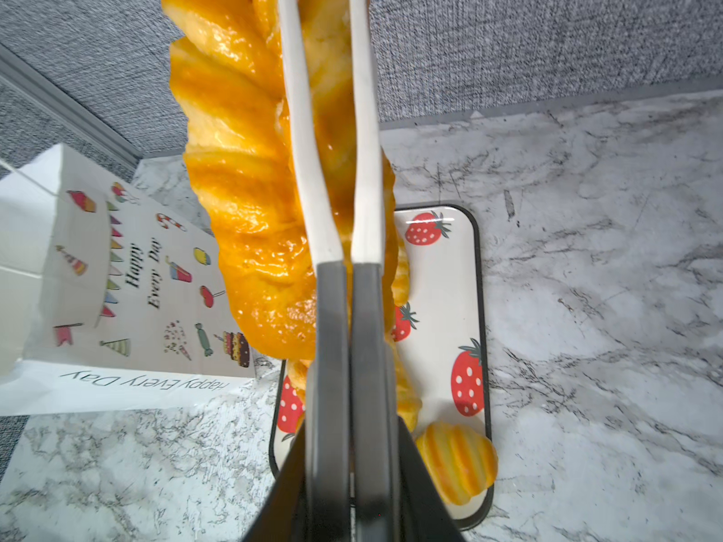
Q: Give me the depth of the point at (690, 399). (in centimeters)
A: 30.6 centimeters
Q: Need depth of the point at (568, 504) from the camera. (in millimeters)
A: 309 millimeters
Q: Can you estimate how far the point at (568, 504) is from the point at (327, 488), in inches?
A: 14.5 inches
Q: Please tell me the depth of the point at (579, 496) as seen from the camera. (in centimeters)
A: 30.8 centimeters
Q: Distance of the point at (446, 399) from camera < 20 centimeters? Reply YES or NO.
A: NO
